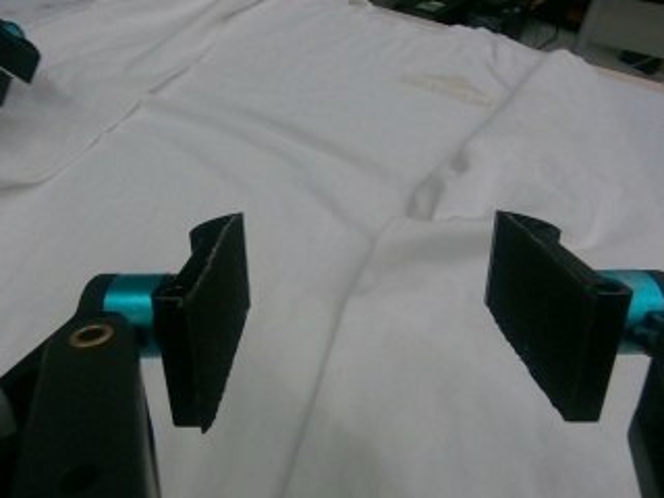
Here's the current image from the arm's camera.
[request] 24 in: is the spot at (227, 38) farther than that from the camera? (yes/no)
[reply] No.
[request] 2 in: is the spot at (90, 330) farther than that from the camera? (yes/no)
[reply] Yes.
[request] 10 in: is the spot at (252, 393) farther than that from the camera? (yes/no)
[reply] No.
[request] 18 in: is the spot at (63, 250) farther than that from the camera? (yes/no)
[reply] No.
